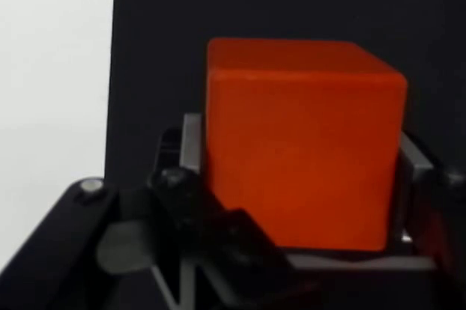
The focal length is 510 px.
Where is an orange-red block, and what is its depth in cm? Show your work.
Position in the image: (306, 95)
Endpoints: (206, 140), (397, 147)
Size in the image = sqrt((397 - 206)^2 + (147 - 140)^2) = 191 px
Actual size: about 5.2 cm
Distance from the camera = focal length * actual size / size in the image = 510 * 5.2 / 191 = 13.9 cm
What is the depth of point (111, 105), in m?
0.319
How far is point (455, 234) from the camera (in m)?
0.095
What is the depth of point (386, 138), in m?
0.139
